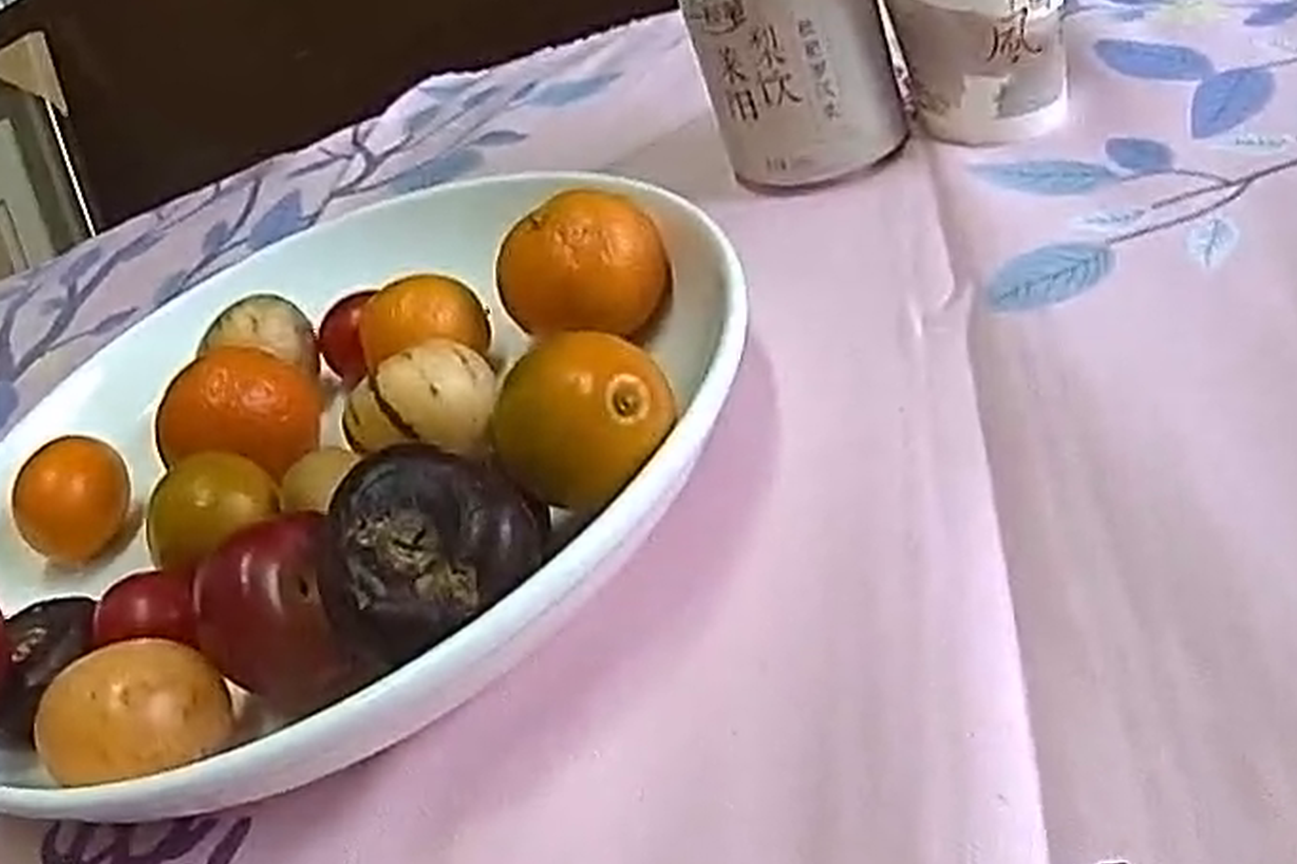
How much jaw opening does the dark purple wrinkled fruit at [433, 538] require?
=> about 4.2 centimeters
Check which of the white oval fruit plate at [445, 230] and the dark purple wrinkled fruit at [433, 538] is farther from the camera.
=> the white oval fruit plate
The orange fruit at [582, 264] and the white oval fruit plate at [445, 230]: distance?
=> about 10.1 centimeters
